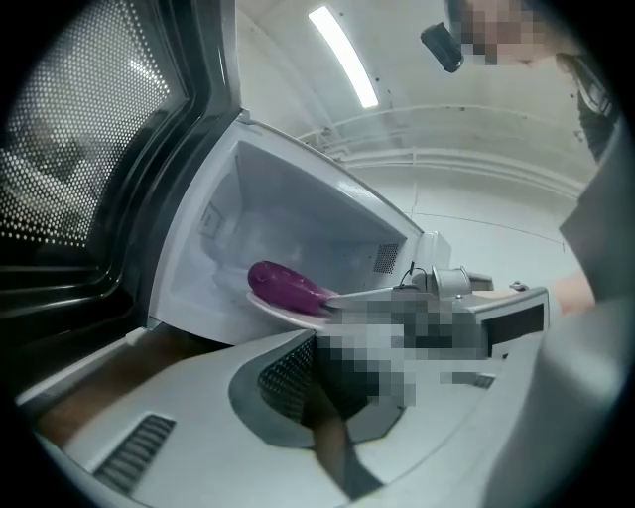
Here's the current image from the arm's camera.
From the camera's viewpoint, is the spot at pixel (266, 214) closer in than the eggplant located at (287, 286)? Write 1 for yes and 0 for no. 0
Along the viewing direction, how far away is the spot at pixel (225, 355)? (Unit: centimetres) 6.1 cm
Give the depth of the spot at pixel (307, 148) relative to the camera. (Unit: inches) 6.1 in
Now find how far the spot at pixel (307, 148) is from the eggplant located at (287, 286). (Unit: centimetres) 16.1 cm
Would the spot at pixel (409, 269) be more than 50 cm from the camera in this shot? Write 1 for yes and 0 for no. 0
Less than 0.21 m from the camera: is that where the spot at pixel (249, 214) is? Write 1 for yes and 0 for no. 0
